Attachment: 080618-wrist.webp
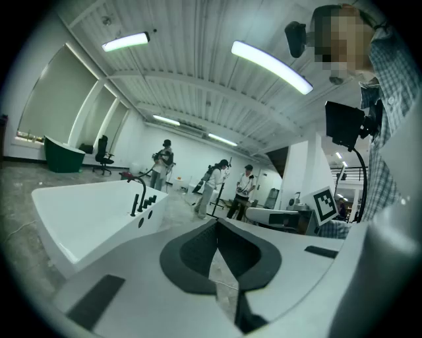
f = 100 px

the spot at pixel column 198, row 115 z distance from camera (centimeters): 331
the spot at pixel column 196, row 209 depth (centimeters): 256
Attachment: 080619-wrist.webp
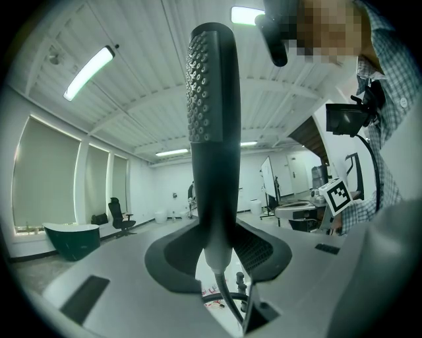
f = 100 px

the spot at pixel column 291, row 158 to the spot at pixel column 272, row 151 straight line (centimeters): 118
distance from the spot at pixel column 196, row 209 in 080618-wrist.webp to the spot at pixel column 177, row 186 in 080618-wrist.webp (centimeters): 191
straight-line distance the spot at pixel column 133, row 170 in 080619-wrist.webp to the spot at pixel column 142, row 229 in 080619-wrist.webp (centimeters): 224
